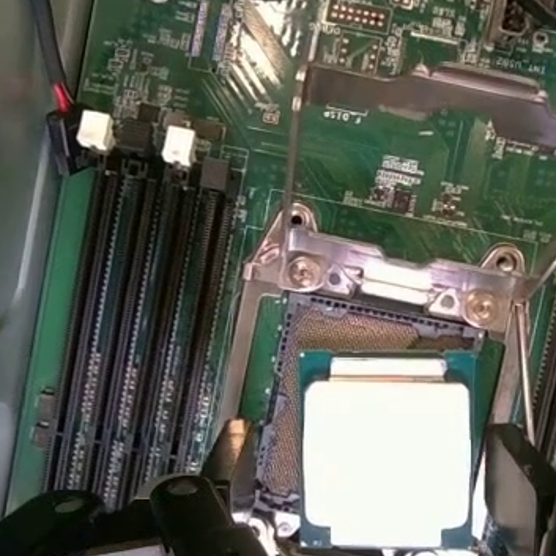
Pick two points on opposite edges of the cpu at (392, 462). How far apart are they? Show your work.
Real span ≈ 5.1 cm
Edge pixels: (392, 355), (392, 548)
Span in pixels = 548 - 355 = 193 px
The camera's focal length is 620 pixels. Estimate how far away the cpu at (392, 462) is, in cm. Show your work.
Distance = focal length · real span / span in pixels = 620 · 5.1 / 193 = 16.4 cm
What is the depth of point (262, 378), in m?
0.164
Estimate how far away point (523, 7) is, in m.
0.141
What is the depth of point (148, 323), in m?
0.162
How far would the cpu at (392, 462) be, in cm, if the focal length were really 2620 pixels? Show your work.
Distance = focal length · real span / span in pixels = 2620 · 5.1 / 193 = 69.2 cm
